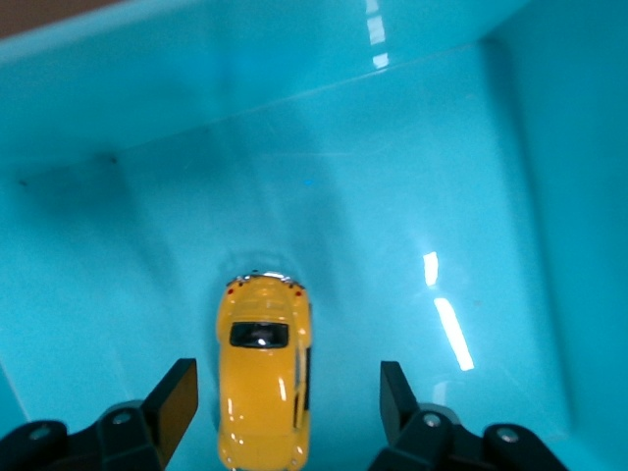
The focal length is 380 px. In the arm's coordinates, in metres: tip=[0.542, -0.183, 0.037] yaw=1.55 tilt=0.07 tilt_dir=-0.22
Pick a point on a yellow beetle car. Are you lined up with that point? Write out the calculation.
Yellow beetle car: pixel (264, 383)
Where the gripper would land: (293, 354)
Error right in the image ≈ -0.015 m
Error up in the image ≈ -0.014 m
Image right, in the arm's axes = (cos(yaw), sin(yaw)) = (cos(1.55), sin(1.55)) = (0.021, 1.000)
Image up, in the arm's axes = (-sin(yaw), cos(yaw)) = (-1.000, 0.021)
Move = error right * image right + error up * image up = -0.015 * (0.021, 1.000) + (-0.014) * (-1.000, 0.021) = (0.014, -0.015) m
Goal = tip + move = (0.542, -0.183) + (0.014, -0.015) = (0.556, -0.198) m
Distance to move = sqrt(0.014^2 + (-0.015)^2) = 0.021 m
Lined up (within 0.02 m)? 0.021 >= 0.02, so no
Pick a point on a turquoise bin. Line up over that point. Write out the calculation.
Turquoise bin: pixel (471, 196)
Where the gripper would land: (293, 354)
Error right in the image ≈ 0.090 m
Error up in the image ≈ 0.073 m
Image right, in the arm's axes = (cos(yaw), sin(yaw)) = (cos(1.55), sin(1.55)) = (0.021, 1.000)
Image up, in the arm's axes = (-sin(yaw), cos(yaw)) = (-1.000, 0.021)
Move = error right * image right + error up * image up = 0.090 * (0.021, 1.000) + 0.073 * (-1.000, 0.021) = (-0.071, 0.092) m
Goal = tip + move = (0.542, -0.183) + (-0.071, 0.092) = (0.471, -0.091) m
Distance to move = sqrt((-0.071)^2 + 0.092^2) = 0.116 m
Lined up before the move (within 0.02 m)? 0.116 >= 0.02, so no
